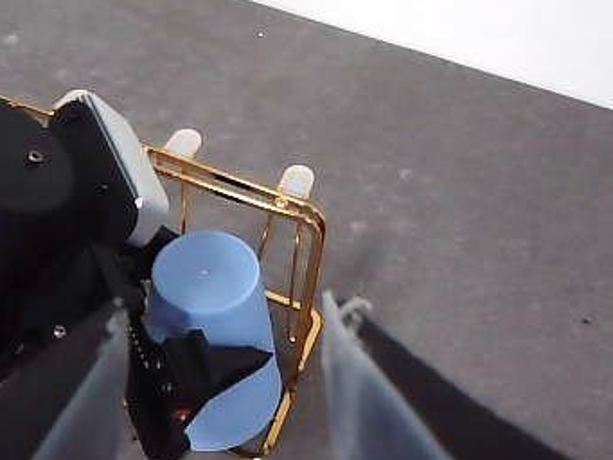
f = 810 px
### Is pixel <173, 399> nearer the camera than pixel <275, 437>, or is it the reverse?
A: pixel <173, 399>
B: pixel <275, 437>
A

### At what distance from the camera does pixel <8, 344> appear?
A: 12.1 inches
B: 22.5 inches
A

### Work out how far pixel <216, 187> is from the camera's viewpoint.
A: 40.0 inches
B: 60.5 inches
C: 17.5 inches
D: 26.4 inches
C

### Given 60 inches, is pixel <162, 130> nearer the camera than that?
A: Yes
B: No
A

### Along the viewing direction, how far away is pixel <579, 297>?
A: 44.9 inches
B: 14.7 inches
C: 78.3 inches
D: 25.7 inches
D

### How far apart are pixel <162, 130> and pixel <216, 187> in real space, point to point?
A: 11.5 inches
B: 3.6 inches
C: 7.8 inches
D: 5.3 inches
A

